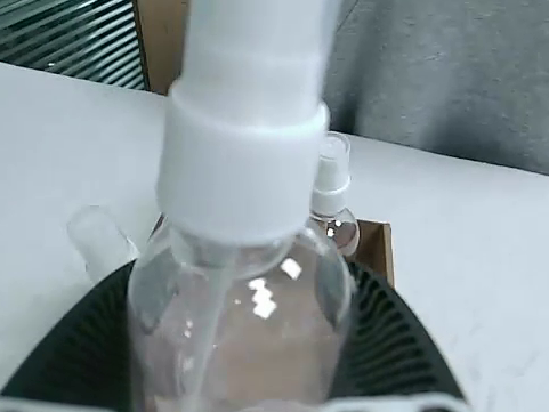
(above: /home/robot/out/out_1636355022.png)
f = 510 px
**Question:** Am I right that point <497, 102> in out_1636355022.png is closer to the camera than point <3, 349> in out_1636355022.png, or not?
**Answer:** no

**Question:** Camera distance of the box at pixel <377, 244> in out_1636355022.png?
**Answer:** around 32.6 cm

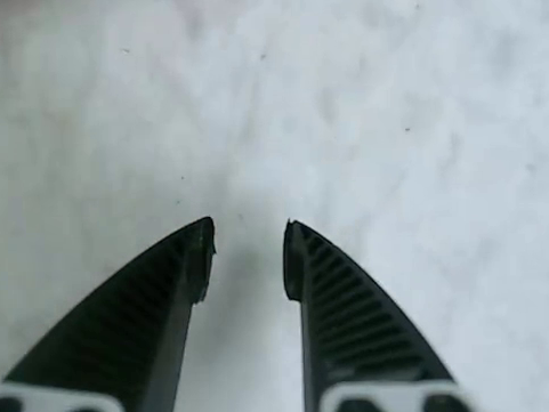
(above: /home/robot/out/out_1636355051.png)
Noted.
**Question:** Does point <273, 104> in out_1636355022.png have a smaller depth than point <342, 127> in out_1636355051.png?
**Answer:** yes

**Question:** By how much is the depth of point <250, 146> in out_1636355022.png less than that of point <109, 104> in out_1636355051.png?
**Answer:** 8.1 cm

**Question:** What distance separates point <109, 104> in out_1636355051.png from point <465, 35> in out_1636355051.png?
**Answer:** around 11.5 cm

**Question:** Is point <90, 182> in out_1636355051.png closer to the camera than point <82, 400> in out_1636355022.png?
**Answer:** no

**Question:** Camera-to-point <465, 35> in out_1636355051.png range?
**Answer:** around 16.6 cm

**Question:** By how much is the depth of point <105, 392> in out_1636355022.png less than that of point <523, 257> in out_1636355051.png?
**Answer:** 8.1 cm

